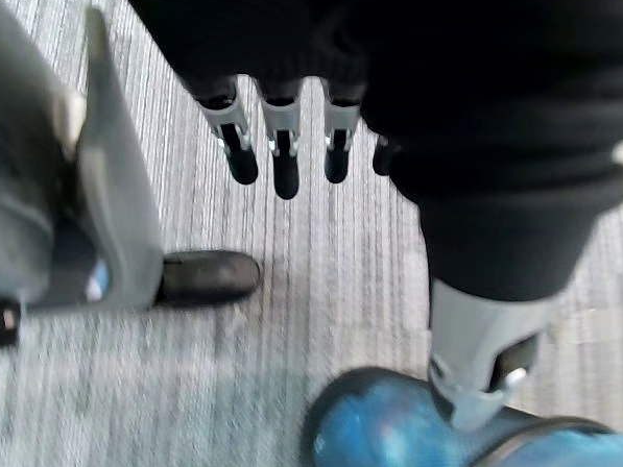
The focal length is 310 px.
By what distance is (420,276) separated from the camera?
1.416 ft

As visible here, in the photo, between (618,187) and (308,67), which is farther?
(308,67)

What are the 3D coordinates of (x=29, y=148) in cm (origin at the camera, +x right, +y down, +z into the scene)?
(-8.3, -2.5, 9.6)

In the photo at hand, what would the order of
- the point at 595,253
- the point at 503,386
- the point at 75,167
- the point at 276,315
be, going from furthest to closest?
the point at 595,253 → the point at 276,315 → the point at 75,167 → the point at 503,386

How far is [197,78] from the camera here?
8.3cm

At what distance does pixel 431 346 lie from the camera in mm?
76

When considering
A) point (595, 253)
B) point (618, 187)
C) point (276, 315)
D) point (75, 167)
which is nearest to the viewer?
point (618, 187)

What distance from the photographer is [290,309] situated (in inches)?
14.89

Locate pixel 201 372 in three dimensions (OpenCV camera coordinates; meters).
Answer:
(-0.119, 0.152, 0.343)

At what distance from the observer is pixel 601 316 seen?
0.514 meters

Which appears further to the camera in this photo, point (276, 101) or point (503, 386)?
point (276, 101)

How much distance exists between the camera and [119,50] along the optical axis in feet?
1.264

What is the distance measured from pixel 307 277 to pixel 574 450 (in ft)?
0.929

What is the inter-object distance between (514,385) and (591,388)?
61.1cm

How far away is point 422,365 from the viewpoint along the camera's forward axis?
40.9 centimetres

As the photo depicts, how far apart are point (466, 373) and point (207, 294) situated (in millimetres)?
291

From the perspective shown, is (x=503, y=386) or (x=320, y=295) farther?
(x=320, y=295)

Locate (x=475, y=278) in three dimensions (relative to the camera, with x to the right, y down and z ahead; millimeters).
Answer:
(30, 8, 56)

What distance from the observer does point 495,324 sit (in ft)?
0.195

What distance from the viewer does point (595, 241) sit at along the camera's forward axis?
0.542 metres

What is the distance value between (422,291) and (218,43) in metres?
0.417

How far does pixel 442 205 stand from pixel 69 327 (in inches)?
15.30

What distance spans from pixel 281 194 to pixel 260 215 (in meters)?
0.215
